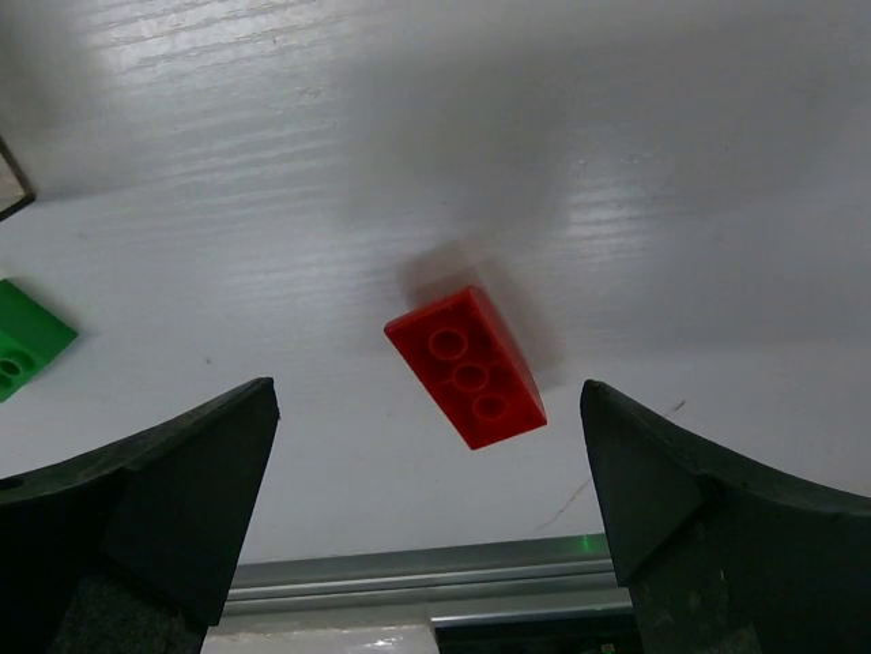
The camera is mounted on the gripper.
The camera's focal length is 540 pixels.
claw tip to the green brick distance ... 154 millimeters
